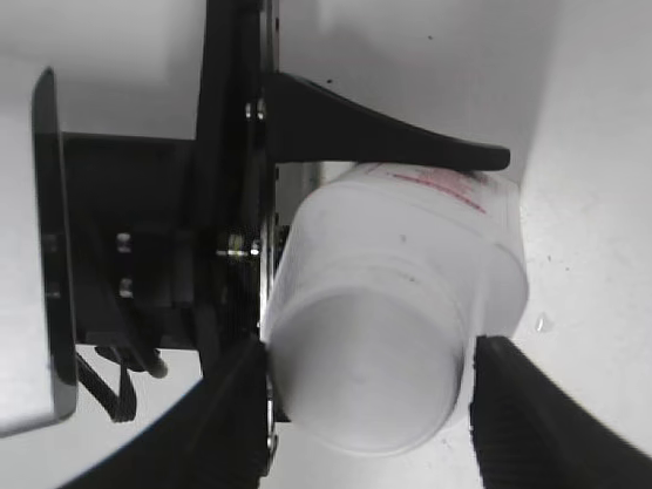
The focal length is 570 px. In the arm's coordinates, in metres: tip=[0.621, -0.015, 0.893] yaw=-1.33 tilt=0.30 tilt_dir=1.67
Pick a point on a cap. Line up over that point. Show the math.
Cap: at (364, 364)
Going straight down, the gripper lands at: (372, 380)
Gap right in the picture ≈ 0.002 m
Gap up in the picture ≈ 0.011 m
Picture right, in the arm's axes = (cos(yaw), sin(yaw)) = (cos(-1.33), sin(-1.33)) = (0.238, -0.971)
Picture up, in the arm's axes = (-sin(yaw), cos(yaw)) = (0.971, 0.238)
Move = gap right · picture right + gap up · picture up = 0.002 · (0.238, -0.971) + 0.011 · (0.971, 0.238) = (0.011, 0.001) m
New position = tip + move = (0.621, -0.015) + (0.011, 0.001) = (0.632, -0.014) m
Distance to move = √(0.011² + 0.001²) = 0.011 m
Lined up already (within 0.02 m)? 0.011 < 0.02, so yes
